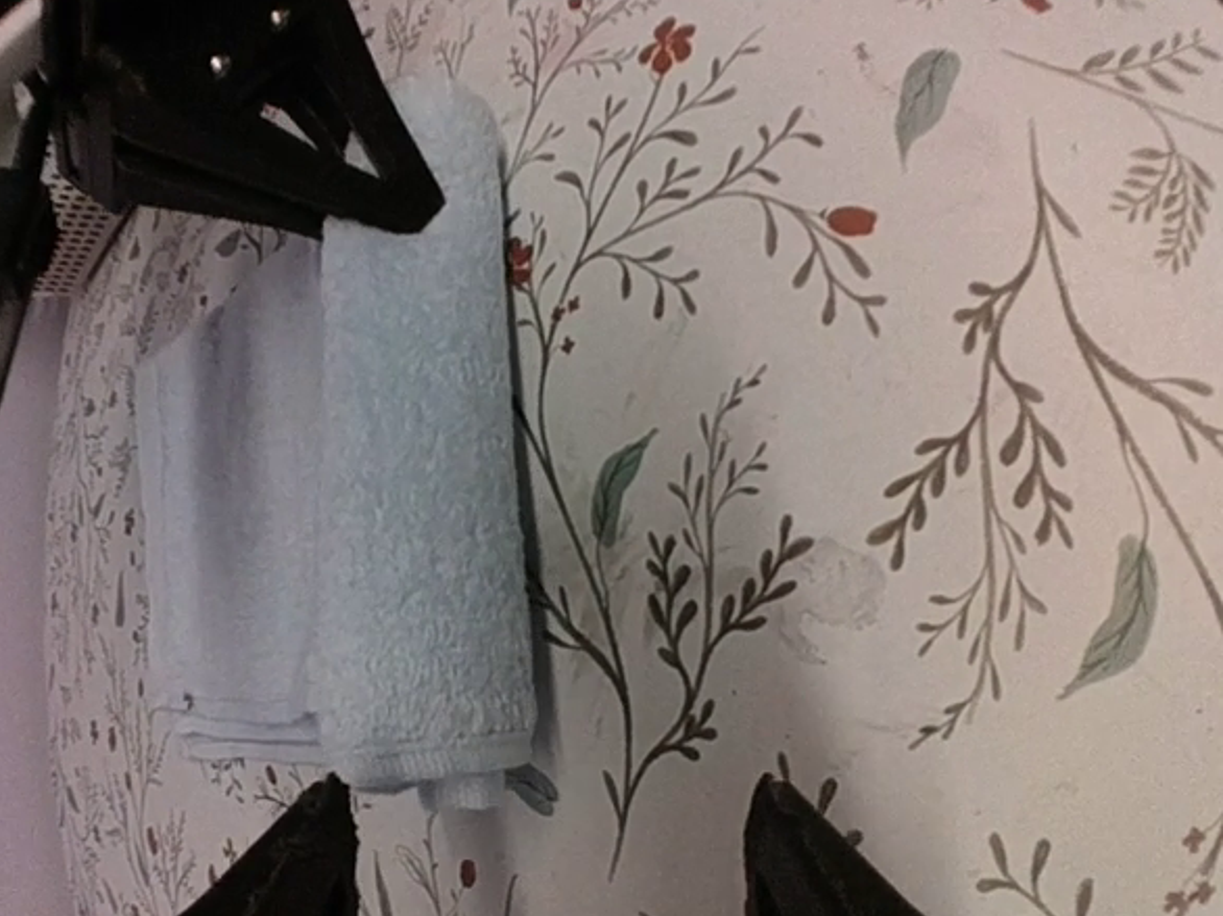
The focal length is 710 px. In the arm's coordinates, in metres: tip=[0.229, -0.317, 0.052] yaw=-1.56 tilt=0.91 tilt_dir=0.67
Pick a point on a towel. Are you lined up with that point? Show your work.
Towel: at (343, 627)
Where the gripper would land, going straight down: (702, 763)
Gap right in the image ~ -0.053 m
Gap up in the image ~ 0.028 m
Image right, in the arm's axes = (cos(yaw), sin(yaw)) = (cos(-1.56), sin(-1.56)) = (0.011, -1.000)
Image up, in the arm's axes = (-sin(yaw), cos(yaw)) = (1.000, 0.011)
Move = gap right * image right + gap up * image up = -0.053 * (0.011, -1.000) + 0.028 * (1.000, 0.011) = (0.027, 0.053) m
Goal = tip + move = (0.229, -0.317) + (0.027, 0.053) = (0.256, -0.264) m
Distance to move = sqrt(0.027**2 + 0.053**2) = 0.059 m
Lined up (within 0.02 m)? 0.059 >= 0.02, so no
